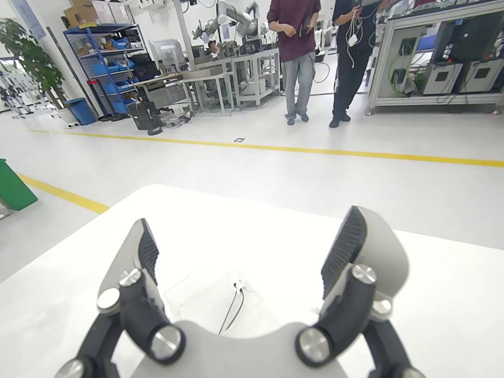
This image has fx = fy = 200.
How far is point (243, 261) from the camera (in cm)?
32.5
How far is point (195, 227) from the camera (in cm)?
40.3
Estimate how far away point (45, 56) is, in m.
3.679
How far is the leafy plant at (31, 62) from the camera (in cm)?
374.8
